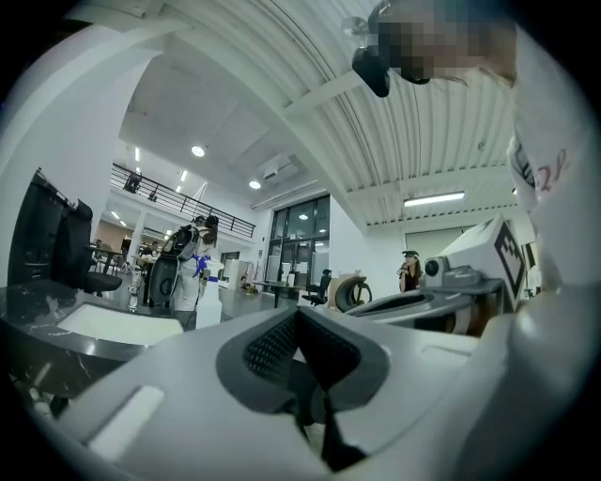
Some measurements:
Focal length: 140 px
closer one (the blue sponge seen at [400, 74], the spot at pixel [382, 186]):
no blue sponge in this image
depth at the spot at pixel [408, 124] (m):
1.16
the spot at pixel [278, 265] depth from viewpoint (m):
6.43
